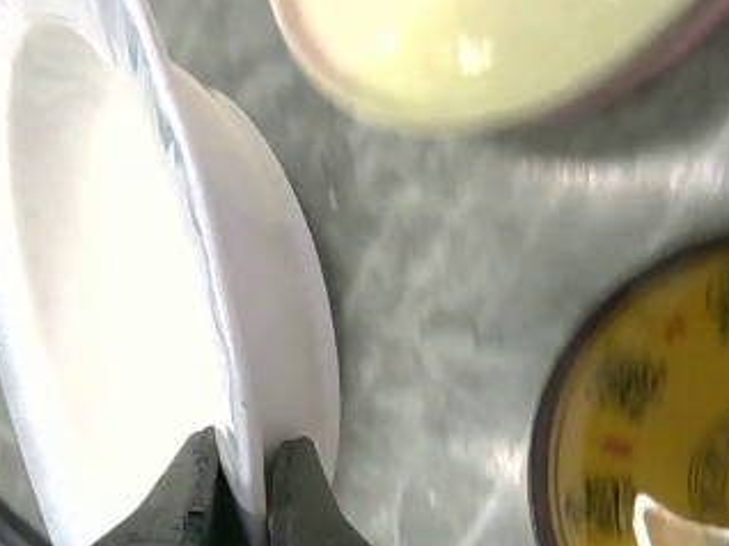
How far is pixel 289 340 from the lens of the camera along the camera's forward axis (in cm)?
14.0

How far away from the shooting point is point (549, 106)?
0.905 feet

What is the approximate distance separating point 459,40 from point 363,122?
0.092m

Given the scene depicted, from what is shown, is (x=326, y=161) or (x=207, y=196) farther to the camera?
(x=326, y=161)

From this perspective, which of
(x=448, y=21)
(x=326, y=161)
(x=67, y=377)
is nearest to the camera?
(x=67, y=377)

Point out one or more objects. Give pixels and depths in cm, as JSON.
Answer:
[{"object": "white plate", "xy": [106, 232], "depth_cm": 22.1}]

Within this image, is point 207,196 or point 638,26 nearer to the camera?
point 207,196

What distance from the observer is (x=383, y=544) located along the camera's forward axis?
14.45 inches

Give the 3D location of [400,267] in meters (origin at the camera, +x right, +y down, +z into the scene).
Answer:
(0.014, -0.002, 0.371)

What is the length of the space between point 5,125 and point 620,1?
0.171 metres

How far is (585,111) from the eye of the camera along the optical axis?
31.6cm

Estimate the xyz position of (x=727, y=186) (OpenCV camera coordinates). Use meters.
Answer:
(0.107, -0.025, 0.280)

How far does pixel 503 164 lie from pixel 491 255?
0.110 ft

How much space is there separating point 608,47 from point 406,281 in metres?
0.133

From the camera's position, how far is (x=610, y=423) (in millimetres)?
284

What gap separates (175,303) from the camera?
209 millimetres

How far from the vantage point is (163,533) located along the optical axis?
9.4cm

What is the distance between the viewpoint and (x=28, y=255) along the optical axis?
9.14 inches
